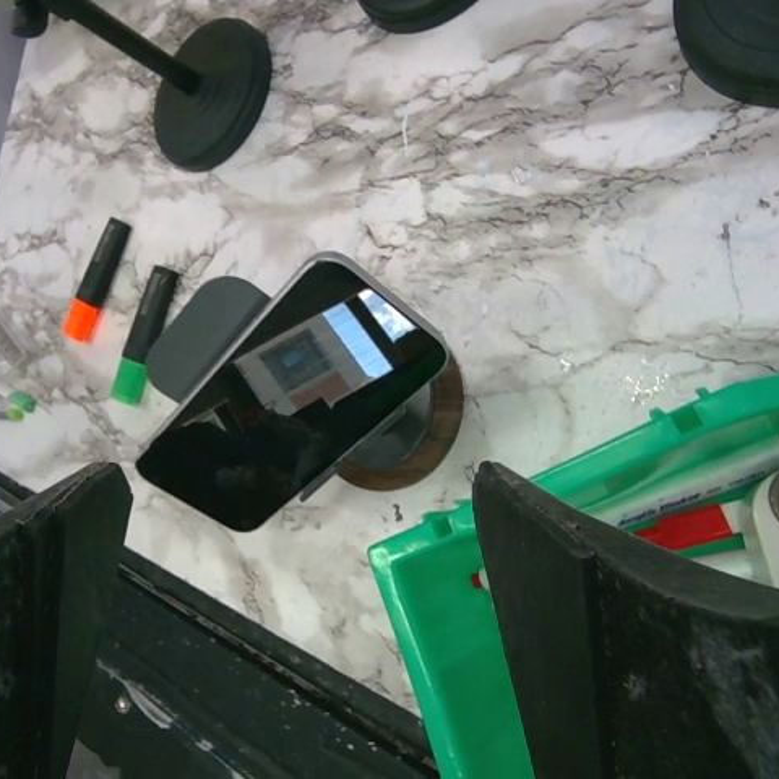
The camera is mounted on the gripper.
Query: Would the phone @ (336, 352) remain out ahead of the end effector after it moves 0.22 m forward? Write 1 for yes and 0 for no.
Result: 0
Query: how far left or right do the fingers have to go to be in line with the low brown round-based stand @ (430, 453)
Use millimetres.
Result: 62 mm to the right, approximately.
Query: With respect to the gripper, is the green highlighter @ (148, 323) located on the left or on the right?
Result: Left, that's it.
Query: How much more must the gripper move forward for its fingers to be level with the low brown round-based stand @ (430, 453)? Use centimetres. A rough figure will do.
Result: Around 10 cm to go.
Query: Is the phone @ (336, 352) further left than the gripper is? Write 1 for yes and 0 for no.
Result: 0
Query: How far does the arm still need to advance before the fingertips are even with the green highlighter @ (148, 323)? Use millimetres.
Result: Something like 261 mm.
